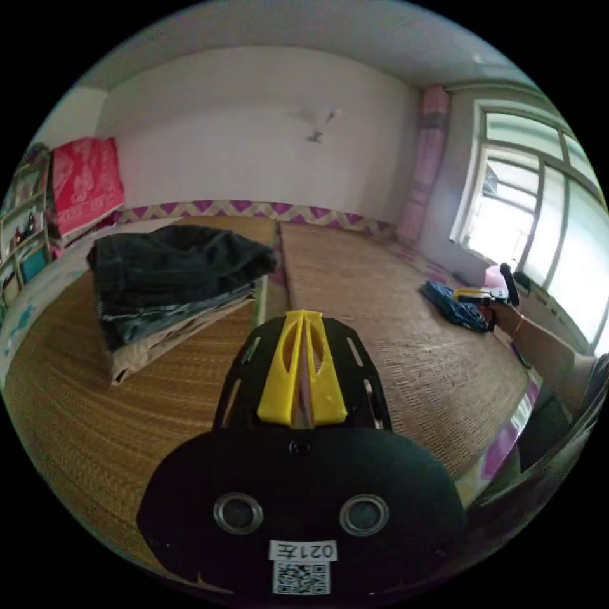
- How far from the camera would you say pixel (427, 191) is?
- 1.68 meters
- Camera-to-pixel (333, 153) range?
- 1.61 meters
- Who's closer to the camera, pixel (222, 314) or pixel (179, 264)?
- Pixel (179, 264)
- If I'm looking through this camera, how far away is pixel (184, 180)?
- 1.46 meters
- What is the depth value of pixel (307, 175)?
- 1.75 meters
